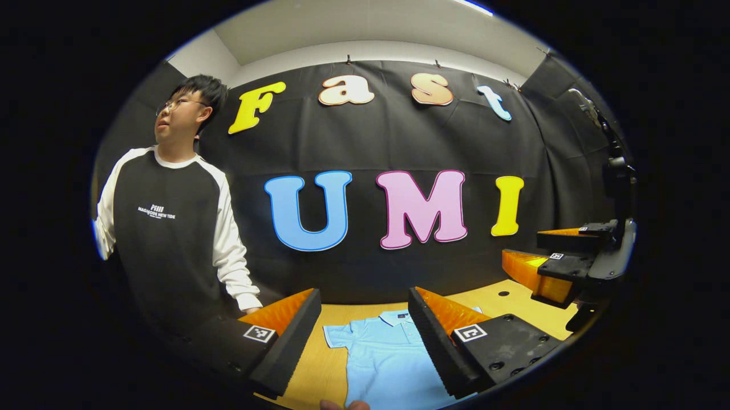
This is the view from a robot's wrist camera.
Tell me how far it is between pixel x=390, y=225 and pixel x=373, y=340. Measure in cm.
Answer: 46.7
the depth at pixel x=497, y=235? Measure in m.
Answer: 0.665
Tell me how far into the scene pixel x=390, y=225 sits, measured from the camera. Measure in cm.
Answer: 64.7
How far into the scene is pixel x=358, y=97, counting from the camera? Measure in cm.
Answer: 69.3
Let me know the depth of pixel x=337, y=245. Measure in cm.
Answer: 64.6
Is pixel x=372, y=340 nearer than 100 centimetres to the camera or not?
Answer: Yes
